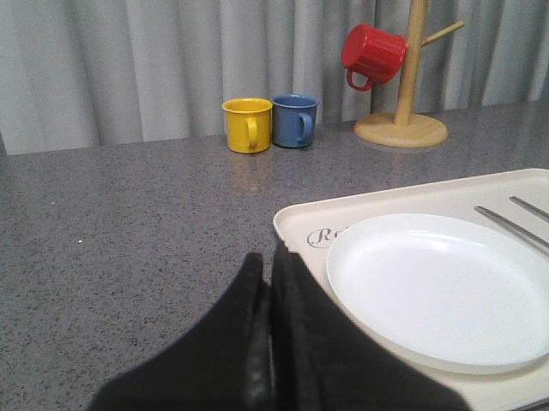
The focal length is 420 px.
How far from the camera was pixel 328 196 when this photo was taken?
510 millimetres

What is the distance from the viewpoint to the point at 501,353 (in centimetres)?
28.9

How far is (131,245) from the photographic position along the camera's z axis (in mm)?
420

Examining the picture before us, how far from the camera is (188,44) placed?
660 millimetres

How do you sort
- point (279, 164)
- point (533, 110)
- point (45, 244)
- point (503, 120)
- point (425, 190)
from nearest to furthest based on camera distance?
point (45, 244), point (425, 190), point (279, 164), point (503, 120), point (533, 110)

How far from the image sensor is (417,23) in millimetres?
629

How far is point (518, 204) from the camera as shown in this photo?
480mm

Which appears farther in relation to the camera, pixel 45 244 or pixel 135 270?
pixel 45 244

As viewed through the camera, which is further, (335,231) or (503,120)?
(503,120)

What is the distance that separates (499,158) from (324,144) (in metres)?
0.252

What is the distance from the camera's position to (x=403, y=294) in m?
0.345

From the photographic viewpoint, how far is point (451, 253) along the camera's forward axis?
39.4cm

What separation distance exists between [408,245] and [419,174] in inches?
7.32

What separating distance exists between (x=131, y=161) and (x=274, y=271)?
21.09 inches

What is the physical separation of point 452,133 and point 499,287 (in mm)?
408

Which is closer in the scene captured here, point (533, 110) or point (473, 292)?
point (473, 292)

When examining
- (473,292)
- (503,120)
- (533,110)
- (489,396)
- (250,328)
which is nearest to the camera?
(250,328)

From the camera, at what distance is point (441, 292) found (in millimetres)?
347

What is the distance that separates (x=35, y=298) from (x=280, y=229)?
0.738 ft

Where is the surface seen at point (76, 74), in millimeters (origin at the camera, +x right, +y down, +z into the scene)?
(-289, -163, 618)

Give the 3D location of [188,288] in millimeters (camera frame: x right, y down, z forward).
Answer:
(-74, 87, 360)

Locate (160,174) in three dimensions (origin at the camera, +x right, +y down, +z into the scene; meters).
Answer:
(-0.156, -0.017, 0.574)

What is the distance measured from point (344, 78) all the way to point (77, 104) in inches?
17.28
